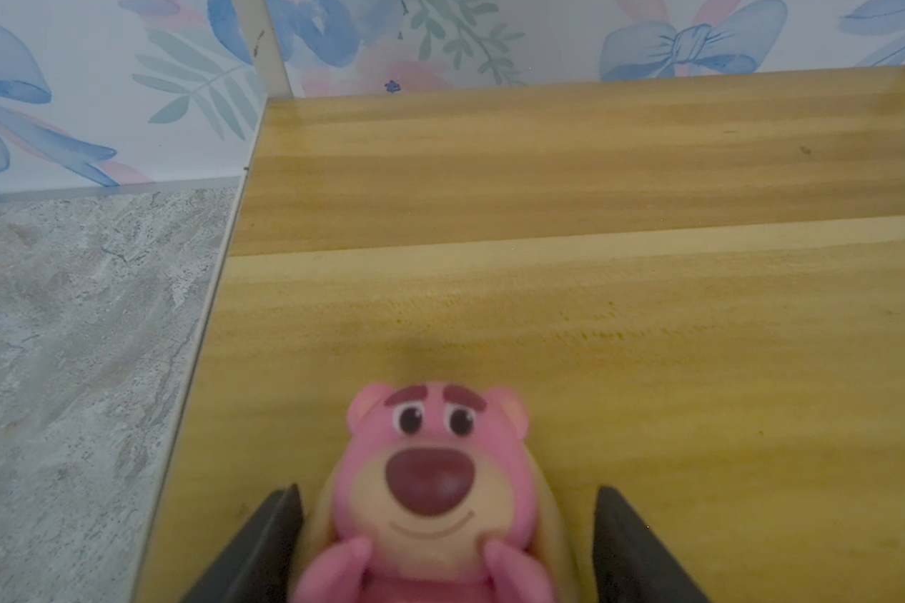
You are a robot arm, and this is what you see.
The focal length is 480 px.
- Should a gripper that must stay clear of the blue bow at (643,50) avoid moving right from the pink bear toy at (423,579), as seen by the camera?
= yes
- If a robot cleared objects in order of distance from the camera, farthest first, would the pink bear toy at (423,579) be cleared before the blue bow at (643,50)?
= no
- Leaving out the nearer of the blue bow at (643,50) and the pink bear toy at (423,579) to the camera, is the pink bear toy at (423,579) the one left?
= no
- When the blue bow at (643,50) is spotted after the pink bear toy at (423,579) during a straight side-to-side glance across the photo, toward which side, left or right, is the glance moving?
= right
